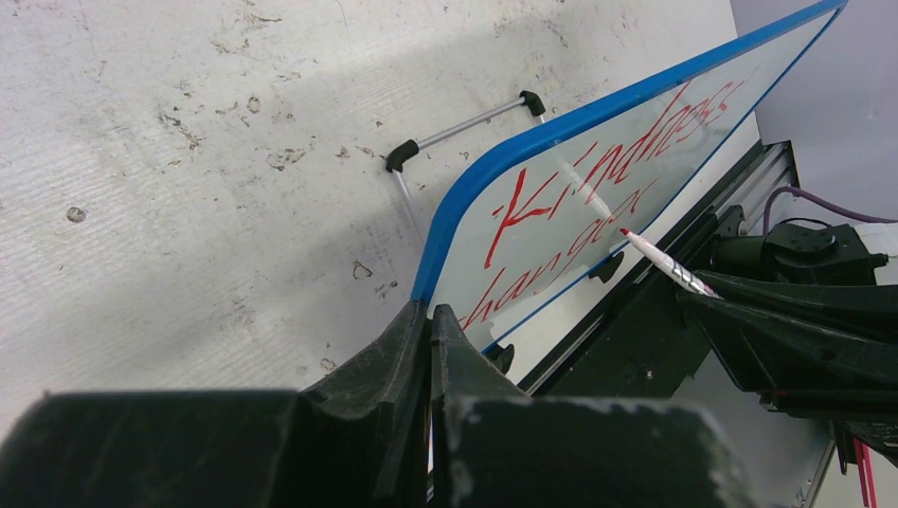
In which horizontal direction in the image should the gripper be moved to line up with the thin metal bar @ [516, 103]?
Answer: right
I need the marker @ [671, 269] at the thin metal bar @ [516, 103]. Do I move it left or right in the picture?
Answer: left
So in this frame, is the gripper off to the right or the left of the whiteboard @ [581, 179]?
Answer: left
Relative to the photo, should the whiteboard @ [581, 179] be pushed down or up so it arrives at the marker @ [671, 269]?
Answer: down
Does the whiteboard @ [581, 179] lie closer to the camera than the marker @ [671, 269], or farther from it?
Answer: closer
To get the thin metal bar @ [516, 103] onto the marker @ [671, 269], is the required image direction down or up?
Answer: down
